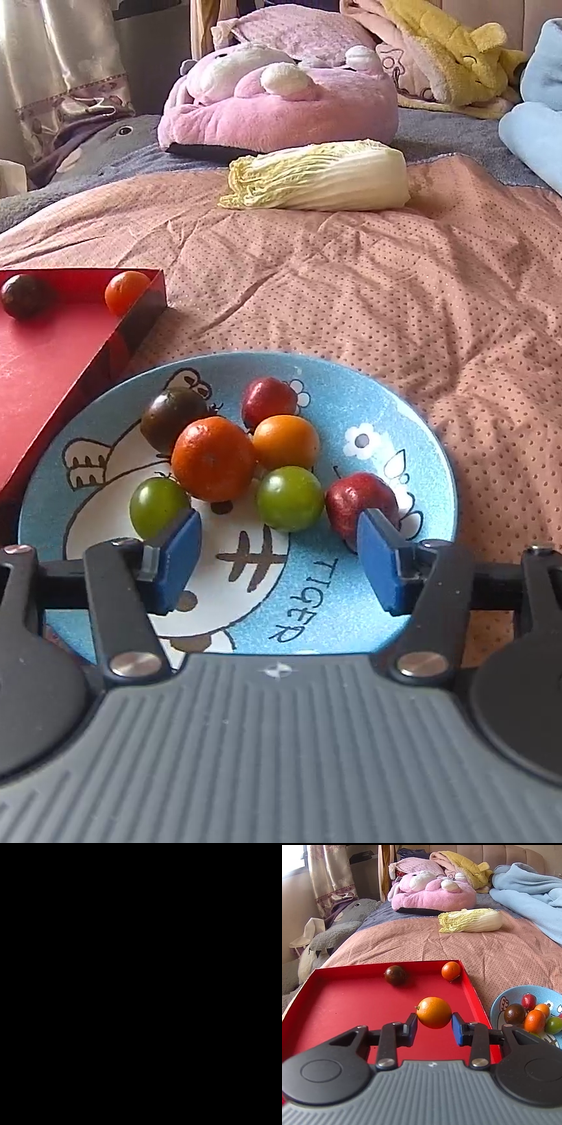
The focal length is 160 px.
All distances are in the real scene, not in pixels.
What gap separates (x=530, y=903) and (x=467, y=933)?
0.345 m

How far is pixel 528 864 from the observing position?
1256 millimetres

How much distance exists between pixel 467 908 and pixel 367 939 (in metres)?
0.387

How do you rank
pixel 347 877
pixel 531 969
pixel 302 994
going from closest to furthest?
1. pixel 302 994
2. pixel 531 969
3. pixel 347 877

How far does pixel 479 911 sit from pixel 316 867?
1467 mm

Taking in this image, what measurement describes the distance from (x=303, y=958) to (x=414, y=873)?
0.795 metres

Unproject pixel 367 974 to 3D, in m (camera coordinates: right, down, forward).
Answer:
(-0.116, -0.021, 0.329)

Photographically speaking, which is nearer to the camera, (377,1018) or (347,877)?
(377,1018)

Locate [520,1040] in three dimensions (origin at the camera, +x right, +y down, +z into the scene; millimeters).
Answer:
(59, 35, 80)

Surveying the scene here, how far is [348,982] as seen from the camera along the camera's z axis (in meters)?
0.322

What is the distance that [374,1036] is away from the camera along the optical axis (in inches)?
3.93

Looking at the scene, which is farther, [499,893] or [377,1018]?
[499,893]

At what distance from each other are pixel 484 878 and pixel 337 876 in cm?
125.8

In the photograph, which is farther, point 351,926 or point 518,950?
point 351,926

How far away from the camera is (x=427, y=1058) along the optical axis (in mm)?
201

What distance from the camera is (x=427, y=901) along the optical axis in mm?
545

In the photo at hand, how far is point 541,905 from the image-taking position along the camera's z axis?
0.428 meters

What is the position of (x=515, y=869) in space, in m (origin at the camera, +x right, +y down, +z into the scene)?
(0.484, -0.609, 0.574)

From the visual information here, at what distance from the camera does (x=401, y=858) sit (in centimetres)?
120.4

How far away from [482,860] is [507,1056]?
205.4 centimetres

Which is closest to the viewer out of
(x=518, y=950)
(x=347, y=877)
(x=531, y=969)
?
(x=531, y=969)

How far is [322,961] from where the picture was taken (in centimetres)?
72.6

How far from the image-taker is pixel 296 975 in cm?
76.5
